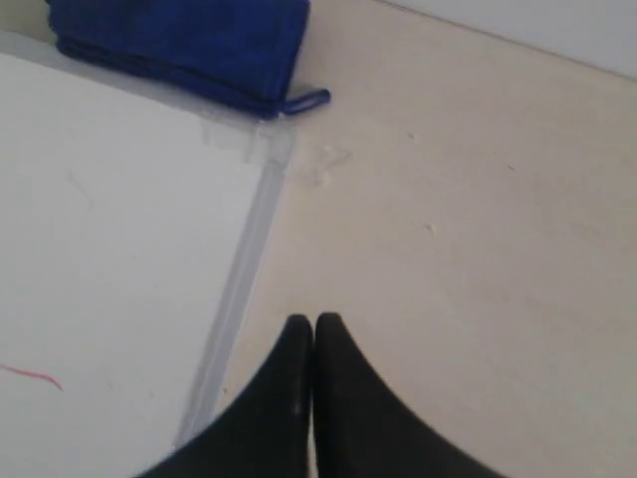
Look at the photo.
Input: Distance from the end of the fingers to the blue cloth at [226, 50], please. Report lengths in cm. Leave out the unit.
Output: 22.3
